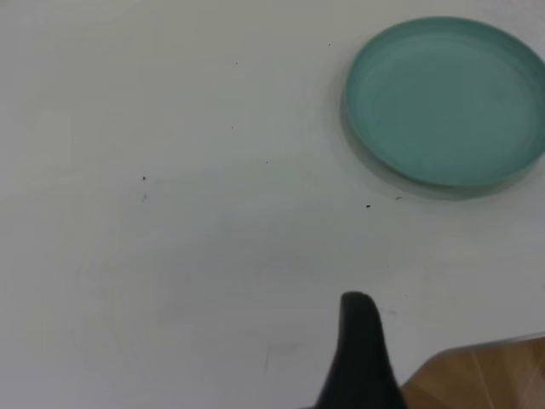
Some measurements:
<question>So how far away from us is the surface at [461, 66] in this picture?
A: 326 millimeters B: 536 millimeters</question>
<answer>B</answer>
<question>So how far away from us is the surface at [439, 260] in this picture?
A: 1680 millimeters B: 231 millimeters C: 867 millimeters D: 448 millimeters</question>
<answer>D</answer>
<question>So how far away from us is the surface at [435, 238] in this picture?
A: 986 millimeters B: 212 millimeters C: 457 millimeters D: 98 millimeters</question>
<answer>C</answer>
